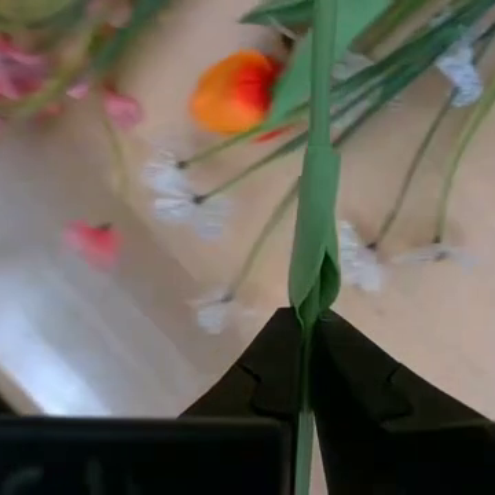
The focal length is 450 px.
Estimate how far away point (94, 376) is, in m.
0.32
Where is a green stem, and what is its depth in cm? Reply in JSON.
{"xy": [256, 252], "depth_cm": 23.2}
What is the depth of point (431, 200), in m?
0.19
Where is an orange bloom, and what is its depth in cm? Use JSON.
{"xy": [231, 98], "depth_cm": 17.8}
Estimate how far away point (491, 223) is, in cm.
18.4
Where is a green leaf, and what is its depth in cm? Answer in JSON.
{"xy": [292, 88], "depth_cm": 16.7}
